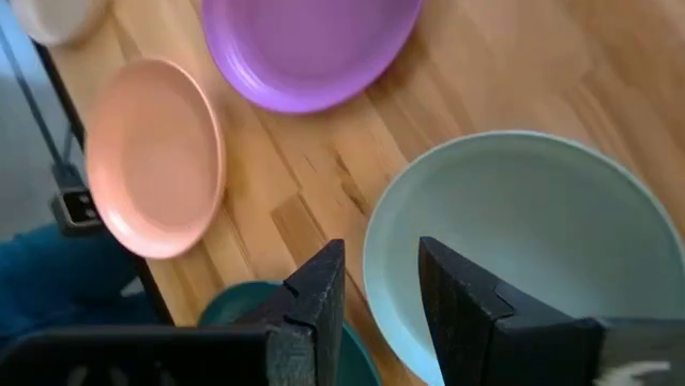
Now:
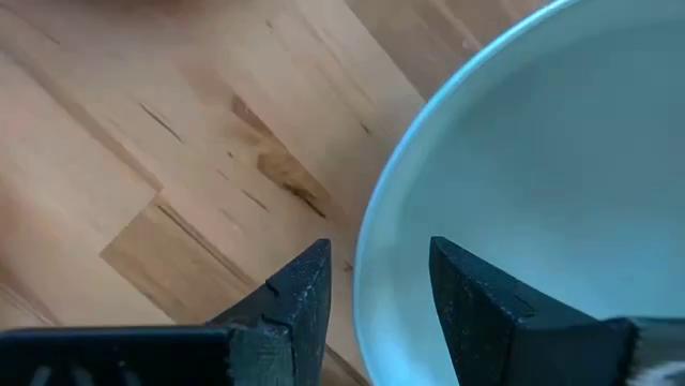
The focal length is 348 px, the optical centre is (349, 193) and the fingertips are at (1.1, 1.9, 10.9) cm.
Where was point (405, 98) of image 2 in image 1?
[402, 165]
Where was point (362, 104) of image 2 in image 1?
[386, 167]
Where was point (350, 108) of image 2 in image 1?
[381, 169]
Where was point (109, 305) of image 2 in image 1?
[266, 239]
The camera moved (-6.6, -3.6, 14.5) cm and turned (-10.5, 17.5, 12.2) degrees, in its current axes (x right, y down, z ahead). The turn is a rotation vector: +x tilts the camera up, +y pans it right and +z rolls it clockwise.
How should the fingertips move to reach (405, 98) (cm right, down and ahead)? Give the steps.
Same point in image 1: (402, 165)
Lens distortion: small
Corrected for the turn = (402, 165) rotated by (10.5, -17.5, -12.2) degrees = (281, 99)
Shift in x = 281 − 405 = -124 px
Pixels from centre = 281 − 349 = -68 px
Depth = (focal length × move right − pixels from centre × move ahead) / shift = (348 × (-6.6) − (-68) × 14.5) / (-124) = (-2296.8 − (-986)) / (-124) = -1310.8 / (-124) = 10.6 cm
Right of the camera = (x − centre x) × depth / focal length = (405 − 349) × 10.6 / 348 = 1.7 cm
Down from the camera = (y − centre y) × depth / focal length = (98 − 193) × 10.6 / 348 = -2.9 cm
From the fingertips = (right, down, depth) − fingertips = (1.7, -2.9, 10.6) − (1.1, 1.9, 10.9) = (0.6, -4.8, -0.3) cm
If I closed now, would that point be between the fingertips? no
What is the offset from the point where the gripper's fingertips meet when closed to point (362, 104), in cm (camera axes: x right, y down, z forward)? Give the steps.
Same point in image 1: (386, 167)
Lens distortion: small
Corrected for the turn = (386, 167) rotated by (10.5, -17.5, -12.2) degrees = (265, 104)
Shift in x = 265 − 362 = -97 px
Pixels from centre = 265 − 349 = -84 px
Depth = (focal length × move right − pixels from centre × move ahead) / shift = (348 × (-6.6) − (-84) × 14.5) / (-97) = (-2296.8 − (-1218)) / (-97) = -1078.8 / (-97) = 11.1 cm
Right of the camera = (x − centre x) × depth / focal length = (362 − 349) × 11.1 / 348 = 0.4 cm
Down from the camera = (y − centre y) × depth / focal length = (104 − 193) × 11.1 / 348 = -2.8 cm
From the fingertips = (right, down, depth) − fingertips = (0.4, -2.8, 11.1) − (1.1, 1.9, 10.9) = (-0.7, -4.7, 0.2) cm
If I closed now, would that point be between the fingertips? no
